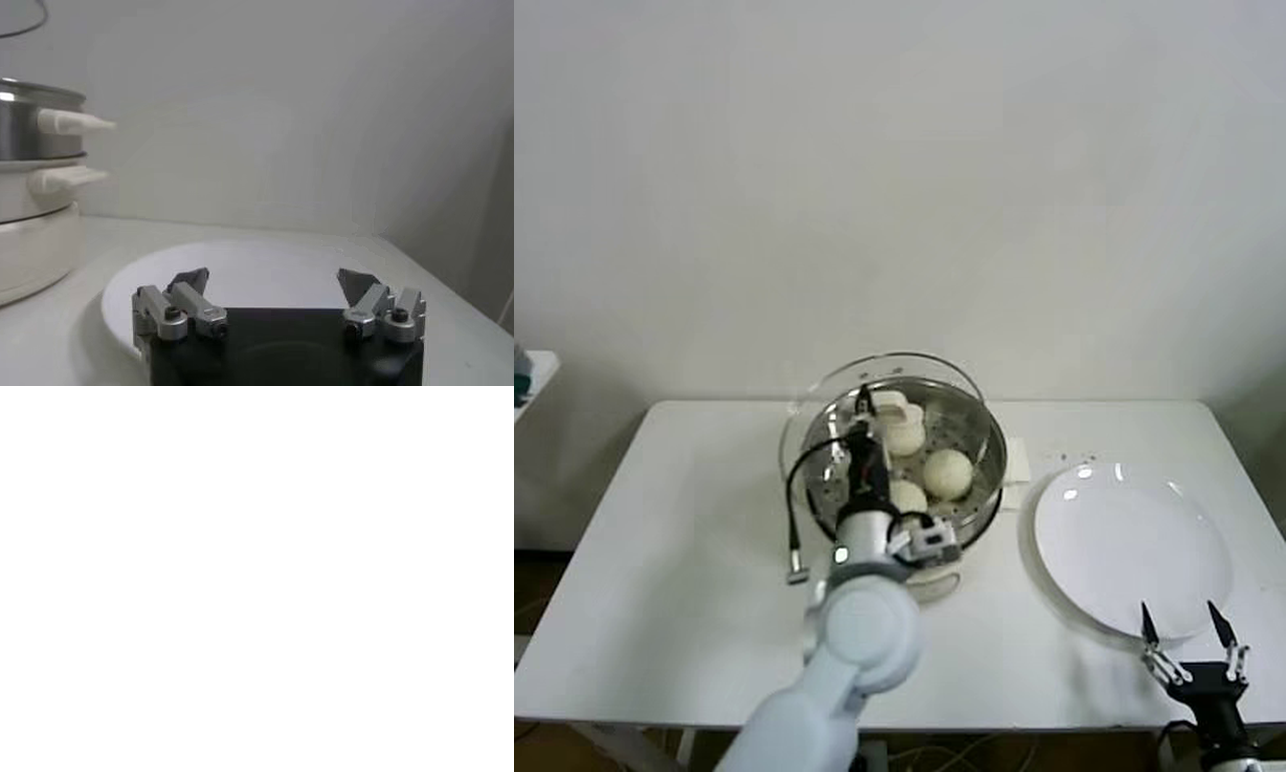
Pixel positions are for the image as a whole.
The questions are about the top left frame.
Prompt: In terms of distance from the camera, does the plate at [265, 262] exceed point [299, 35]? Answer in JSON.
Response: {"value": false}

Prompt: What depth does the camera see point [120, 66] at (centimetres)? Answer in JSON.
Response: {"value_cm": 67.9}

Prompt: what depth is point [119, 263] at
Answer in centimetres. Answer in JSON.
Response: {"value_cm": 48.0}

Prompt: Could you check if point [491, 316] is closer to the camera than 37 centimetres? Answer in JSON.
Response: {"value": false}

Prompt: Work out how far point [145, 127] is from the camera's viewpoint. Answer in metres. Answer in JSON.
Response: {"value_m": 0.694}

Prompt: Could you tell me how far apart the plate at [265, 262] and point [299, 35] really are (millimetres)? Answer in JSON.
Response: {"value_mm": 430}

